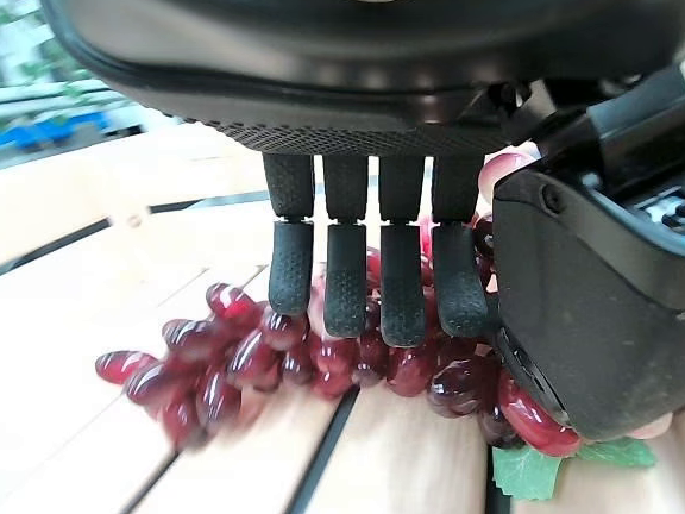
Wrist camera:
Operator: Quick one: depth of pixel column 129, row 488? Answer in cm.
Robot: 15.3 cm
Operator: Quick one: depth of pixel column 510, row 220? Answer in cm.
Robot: 8.0 cm
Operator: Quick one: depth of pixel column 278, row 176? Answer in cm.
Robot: 13.0 cm
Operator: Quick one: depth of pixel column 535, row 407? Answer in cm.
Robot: 11.4 cm
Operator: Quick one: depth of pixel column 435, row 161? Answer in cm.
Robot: 12.6 cm
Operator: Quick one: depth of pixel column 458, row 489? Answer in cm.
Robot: 12.8 cm
